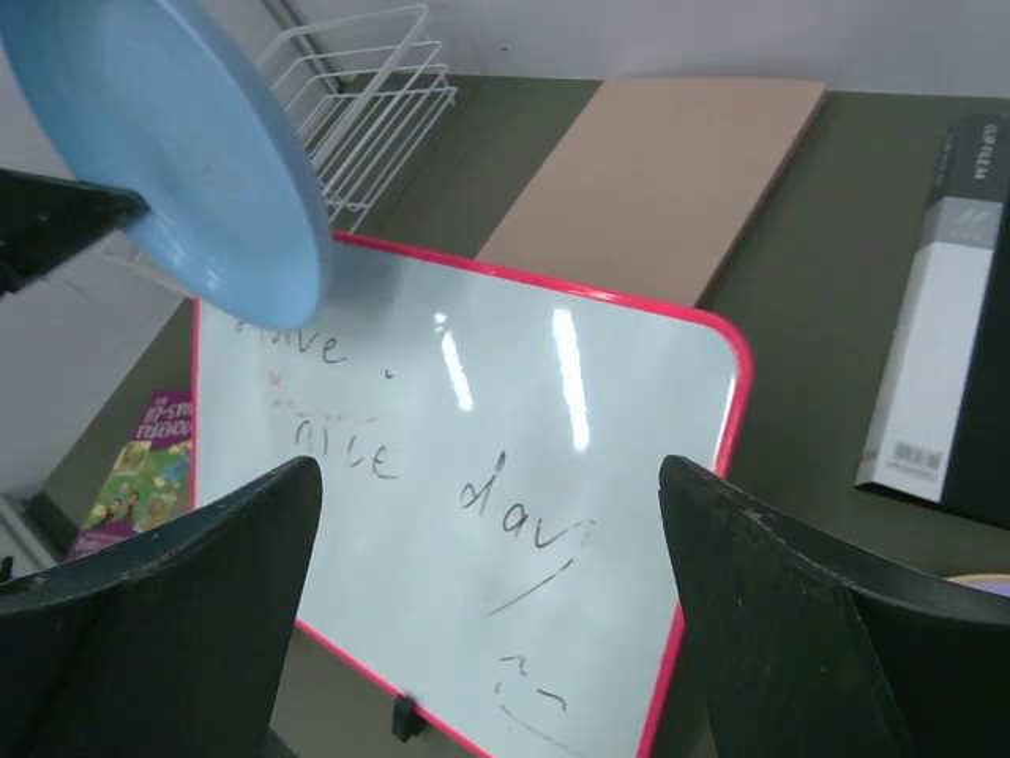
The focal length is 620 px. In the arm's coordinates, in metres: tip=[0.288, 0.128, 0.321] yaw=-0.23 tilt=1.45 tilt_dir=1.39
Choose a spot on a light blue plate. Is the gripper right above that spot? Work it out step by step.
Light blue plate: pixel (149, 101)
Spot straight below the gripper: (641, 626)
Error right in the picture ≈ -0.190 m
Error up in the picture ≈ 0.234 m
Picture right, in the arm's axes = (cos(yaw), sin(yaw)) = (cos(-0.23), sin(-0.23)) = (0.974, -0.228)
Picture up, in the arm's axes = (-sin(yaw), cos(yaw)) = (0.228, 0.974)
Move = error right × picture right + error up × picture up = -0.190 × (0.974, -0.228) + 0.234 × (0.228, 0.974) = (-0.132, 0.271) m
Target = tip + move = (0.288, 0.128) + (-0.132, 0.271) = (0.156, 0.399) m
Length of the move = √((-0.132)² + 0.271²) = 0.301 m
Lined up (within 0.02 m)? 0.301 ≥ 0.02, so no
